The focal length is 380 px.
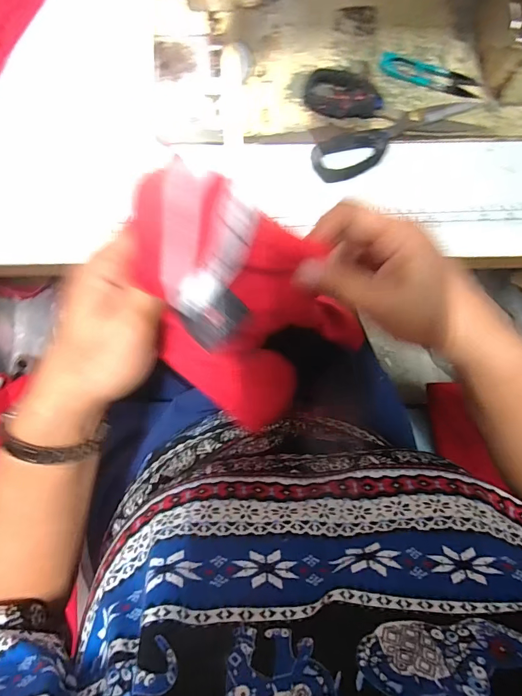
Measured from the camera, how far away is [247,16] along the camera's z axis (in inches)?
15.21

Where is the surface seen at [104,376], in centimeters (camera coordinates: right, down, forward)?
(-8.6, 1.6, 21.1)

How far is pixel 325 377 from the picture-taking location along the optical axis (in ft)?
3.398

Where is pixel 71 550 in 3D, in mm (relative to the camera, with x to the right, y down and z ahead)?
(-136, 145, 276)

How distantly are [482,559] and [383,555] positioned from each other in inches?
2.19

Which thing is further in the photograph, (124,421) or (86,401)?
(124,421)

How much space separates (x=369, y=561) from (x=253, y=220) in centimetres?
19.2

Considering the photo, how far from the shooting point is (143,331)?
0.208m

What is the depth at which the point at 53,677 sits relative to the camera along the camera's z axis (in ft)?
0.670

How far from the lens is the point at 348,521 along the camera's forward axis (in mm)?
243

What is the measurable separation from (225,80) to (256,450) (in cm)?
35.7

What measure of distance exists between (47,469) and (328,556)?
17.7 cm

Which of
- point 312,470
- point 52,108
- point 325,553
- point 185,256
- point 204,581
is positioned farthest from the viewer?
point 52,108

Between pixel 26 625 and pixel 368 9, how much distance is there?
0.592 meters

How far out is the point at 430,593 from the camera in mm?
210

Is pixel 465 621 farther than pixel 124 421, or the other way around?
pixel 124 421

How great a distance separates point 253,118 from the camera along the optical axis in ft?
1.240

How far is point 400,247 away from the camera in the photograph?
0.220 m

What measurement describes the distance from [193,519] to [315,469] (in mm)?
92

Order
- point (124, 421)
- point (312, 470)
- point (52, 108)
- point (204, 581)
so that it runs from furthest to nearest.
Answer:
1. point (124, 421)
2. point (52, 108)
3. point (312, 470)
4. point (204, 581)

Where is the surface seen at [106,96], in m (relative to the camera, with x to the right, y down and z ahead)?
(-0.151, -0.246, 0.375)

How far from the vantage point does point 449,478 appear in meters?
0.257

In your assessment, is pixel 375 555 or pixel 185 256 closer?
pixel 185 256
